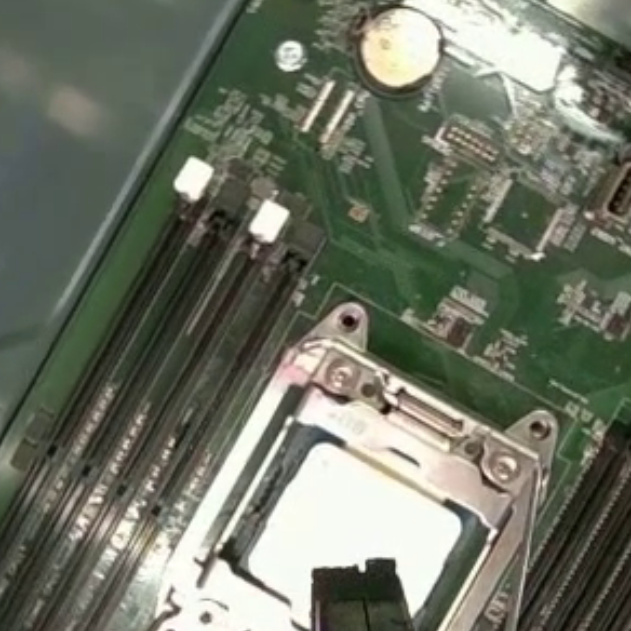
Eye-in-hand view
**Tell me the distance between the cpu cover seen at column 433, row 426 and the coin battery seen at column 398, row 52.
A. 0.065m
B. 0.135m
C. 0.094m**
C.

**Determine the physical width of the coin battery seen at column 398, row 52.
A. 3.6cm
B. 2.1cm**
B.

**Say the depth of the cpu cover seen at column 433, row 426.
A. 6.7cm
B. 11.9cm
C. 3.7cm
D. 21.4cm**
D.

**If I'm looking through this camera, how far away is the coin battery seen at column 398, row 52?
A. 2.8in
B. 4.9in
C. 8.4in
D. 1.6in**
C.

